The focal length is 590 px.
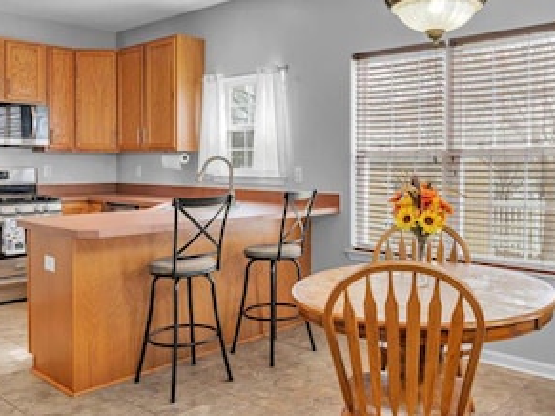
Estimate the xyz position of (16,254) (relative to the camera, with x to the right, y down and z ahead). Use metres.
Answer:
(-2.22, 0.38, 5.39)

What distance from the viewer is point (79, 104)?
603 centimetres

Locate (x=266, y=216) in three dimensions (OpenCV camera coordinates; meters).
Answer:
(-0.06, 0.05, 4.06)

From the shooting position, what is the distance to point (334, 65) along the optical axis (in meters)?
4.24

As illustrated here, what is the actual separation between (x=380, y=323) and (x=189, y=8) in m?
4.36

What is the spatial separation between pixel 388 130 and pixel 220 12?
2.14 meters

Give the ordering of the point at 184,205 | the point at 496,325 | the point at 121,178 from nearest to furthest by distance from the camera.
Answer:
the point at 496,325 → the point at 184,205 → the point at 121,178

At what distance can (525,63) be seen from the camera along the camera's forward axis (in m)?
3.23

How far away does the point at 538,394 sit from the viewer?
304cm

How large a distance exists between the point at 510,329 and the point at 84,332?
2.31 m

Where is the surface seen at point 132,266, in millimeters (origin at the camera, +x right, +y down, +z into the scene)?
(-802, 317, 3478)

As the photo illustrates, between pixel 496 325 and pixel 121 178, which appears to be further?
pixel 121 178

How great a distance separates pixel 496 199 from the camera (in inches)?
135

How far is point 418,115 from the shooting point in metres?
3.78

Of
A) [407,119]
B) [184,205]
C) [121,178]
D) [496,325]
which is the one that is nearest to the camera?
[496,325]

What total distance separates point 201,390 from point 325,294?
1418mm

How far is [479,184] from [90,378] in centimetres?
245

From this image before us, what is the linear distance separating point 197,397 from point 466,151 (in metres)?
2.08

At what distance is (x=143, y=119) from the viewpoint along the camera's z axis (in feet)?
19.0

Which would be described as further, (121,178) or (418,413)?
(121,178)

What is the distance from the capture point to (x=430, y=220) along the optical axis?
2.22 meters

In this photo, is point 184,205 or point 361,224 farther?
point 361,224

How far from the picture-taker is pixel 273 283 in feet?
12.0
